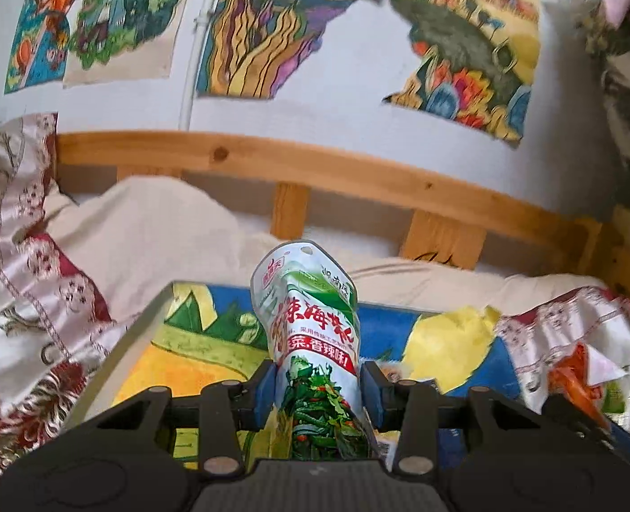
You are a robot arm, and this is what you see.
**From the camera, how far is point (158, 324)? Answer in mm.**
It's about 315 mm away.

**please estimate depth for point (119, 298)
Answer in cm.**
About 34.0 cm.

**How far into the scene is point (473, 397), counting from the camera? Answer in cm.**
It's about 8.4 cm away.

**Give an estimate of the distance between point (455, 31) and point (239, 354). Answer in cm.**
Best guess: 54.3 cm.

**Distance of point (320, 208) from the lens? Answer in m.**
Approximately 0.463 m.

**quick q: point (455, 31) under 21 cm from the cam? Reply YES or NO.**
NO

